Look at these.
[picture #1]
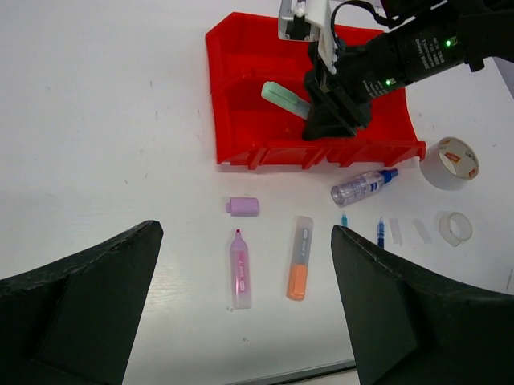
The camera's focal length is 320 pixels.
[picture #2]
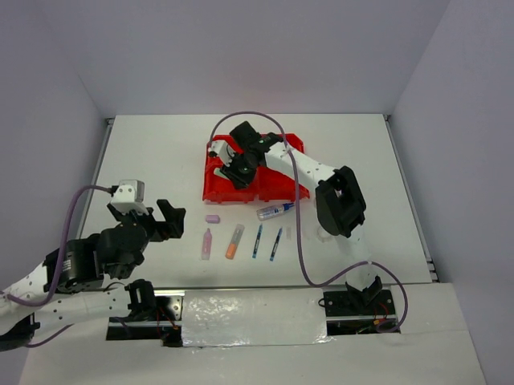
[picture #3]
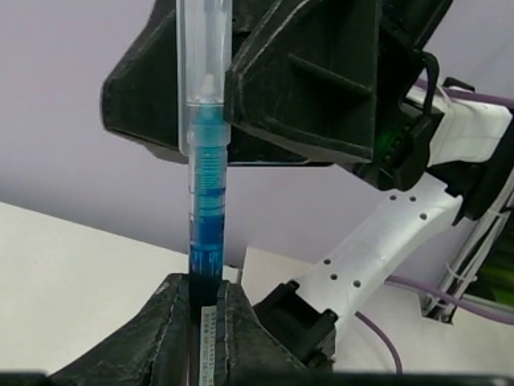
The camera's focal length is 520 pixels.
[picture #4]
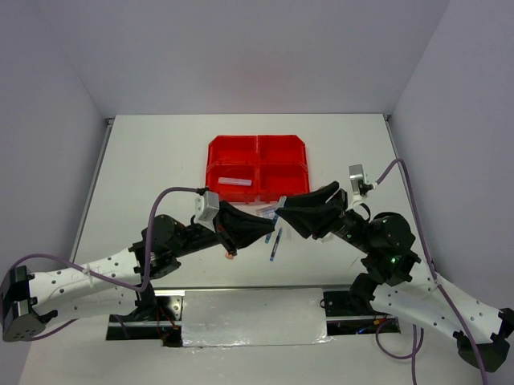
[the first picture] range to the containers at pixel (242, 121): 0.506 m.
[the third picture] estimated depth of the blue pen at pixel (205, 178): 0.128 m.
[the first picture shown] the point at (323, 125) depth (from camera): 0.391 m.
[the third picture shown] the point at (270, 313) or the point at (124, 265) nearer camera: The point at (270, 313).
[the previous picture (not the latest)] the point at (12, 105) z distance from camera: 0.718 m.
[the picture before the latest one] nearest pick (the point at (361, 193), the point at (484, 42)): The point at (484, 42).
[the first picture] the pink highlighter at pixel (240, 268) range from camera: 0.411 m.
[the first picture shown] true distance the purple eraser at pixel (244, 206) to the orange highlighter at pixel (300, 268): 0.115 m.
